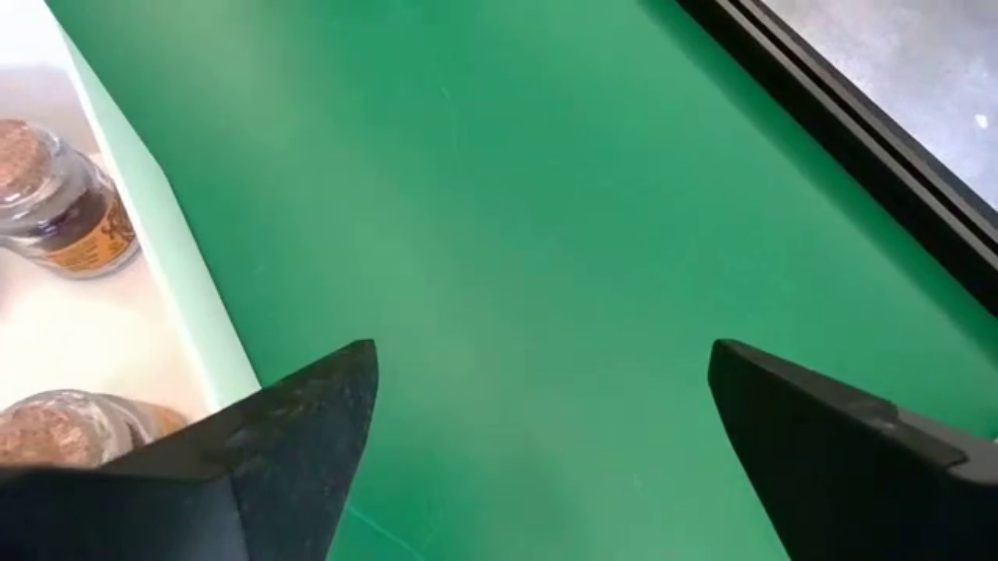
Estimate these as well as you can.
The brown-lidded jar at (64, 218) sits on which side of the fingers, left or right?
Left.
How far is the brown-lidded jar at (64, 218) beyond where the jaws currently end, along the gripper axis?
72 millimetres.
